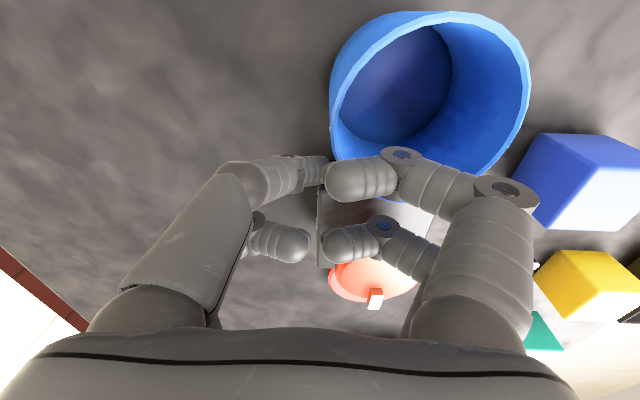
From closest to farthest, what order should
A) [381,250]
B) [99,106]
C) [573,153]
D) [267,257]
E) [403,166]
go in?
[403,166], [381,250], [573,153], [99,106], [267,257]

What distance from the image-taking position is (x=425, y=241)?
0.352 ft

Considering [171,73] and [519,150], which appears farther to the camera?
[519,150]

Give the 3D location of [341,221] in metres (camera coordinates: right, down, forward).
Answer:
(0.015, 0.015, 0.167)

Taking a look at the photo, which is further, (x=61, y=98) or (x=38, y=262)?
(x=38, y=262)

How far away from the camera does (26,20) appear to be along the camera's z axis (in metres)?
0.14

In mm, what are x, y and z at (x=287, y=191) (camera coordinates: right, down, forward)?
(-14, -4, 104)

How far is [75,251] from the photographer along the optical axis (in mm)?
270

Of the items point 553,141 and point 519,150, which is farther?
point 519,150

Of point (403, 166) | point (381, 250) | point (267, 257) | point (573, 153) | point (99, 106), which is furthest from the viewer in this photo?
point (267, 257)

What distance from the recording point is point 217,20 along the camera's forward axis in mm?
139

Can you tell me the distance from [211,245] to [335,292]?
10.18 inches

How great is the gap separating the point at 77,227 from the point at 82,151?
10.3cm

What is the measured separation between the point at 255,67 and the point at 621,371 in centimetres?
470.5

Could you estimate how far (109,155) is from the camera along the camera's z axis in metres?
0.19

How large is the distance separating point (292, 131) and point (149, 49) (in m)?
0.10

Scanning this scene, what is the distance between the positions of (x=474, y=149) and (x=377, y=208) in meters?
0.06

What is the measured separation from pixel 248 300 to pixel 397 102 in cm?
29.6

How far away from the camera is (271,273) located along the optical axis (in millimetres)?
286

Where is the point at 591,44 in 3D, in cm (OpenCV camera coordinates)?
(15.8, -9.1, 14.1)

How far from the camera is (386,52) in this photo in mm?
143

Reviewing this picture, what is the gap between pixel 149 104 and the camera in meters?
0.17

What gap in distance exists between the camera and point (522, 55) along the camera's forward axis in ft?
0.28
